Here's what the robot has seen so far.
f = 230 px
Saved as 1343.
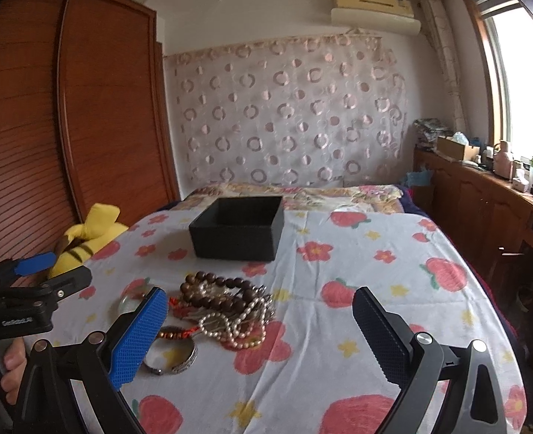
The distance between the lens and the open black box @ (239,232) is 1 foot.
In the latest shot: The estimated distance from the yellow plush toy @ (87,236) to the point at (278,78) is 6 feet.
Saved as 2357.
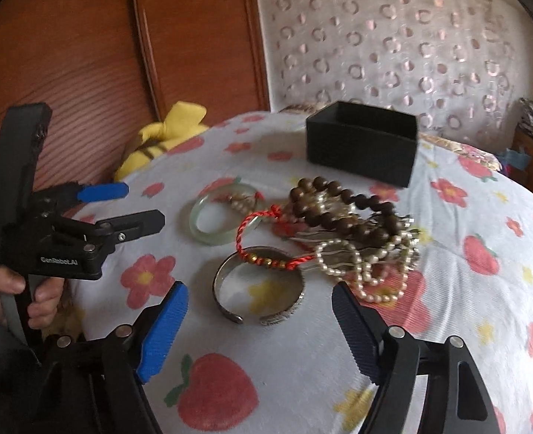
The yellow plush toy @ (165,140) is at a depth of 2 feet.
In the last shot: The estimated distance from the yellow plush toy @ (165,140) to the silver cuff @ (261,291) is 2 feet.
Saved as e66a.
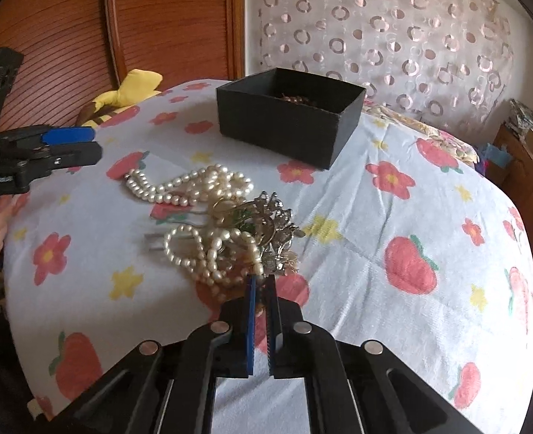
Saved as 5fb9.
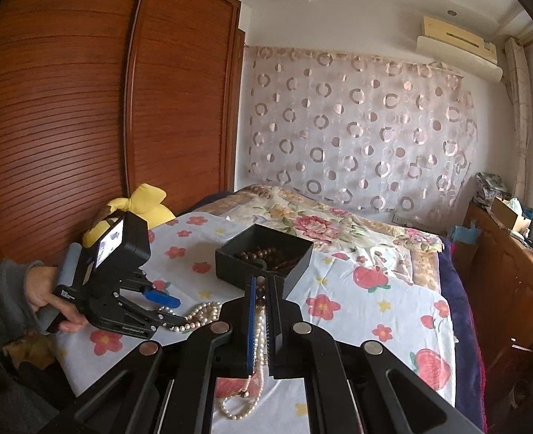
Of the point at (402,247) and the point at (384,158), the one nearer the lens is the point at (402,247).
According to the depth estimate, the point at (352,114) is 6 feet from the camera.
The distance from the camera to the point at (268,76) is 7 feet.
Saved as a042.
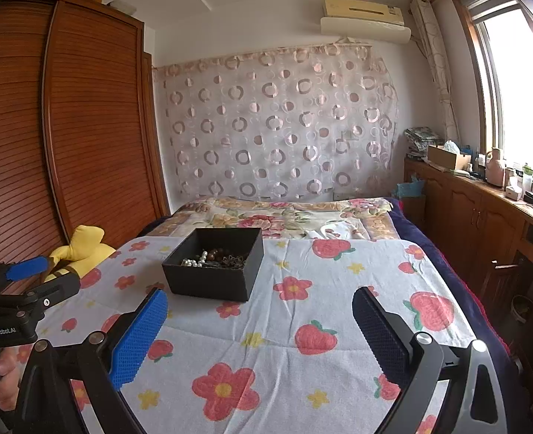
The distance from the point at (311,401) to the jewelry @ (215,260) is 1 foot.
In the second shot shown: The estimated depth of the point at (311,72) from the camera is 6 feet.
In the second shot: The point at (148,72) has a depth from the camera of 2 feet.
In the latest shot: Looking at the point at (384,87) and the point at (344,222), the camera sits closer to the point at (344,222).
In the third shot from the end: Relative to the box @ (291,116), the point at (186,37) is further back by 2 feet.
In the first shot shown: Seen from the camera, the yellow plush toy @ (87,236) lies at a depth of 2 feet.
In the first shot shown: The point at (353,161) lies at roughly 7 feet from the camera.
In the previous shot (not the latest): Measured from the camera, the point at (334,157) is 7 feet away.
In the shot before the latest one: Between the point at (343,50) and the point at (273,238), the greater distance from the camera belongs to the point at (343,50).
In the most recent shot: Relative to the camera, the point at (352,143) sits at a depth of 6 feet.
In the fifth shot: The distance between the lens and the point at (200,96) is 6 feet.
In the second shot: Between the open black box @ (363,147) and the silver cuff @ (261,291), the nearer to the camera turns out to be the silver cuff.
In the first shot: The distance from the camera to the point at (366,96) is 6 feet.
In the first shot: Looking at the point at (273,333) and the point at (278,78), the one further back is the point at (278,78).
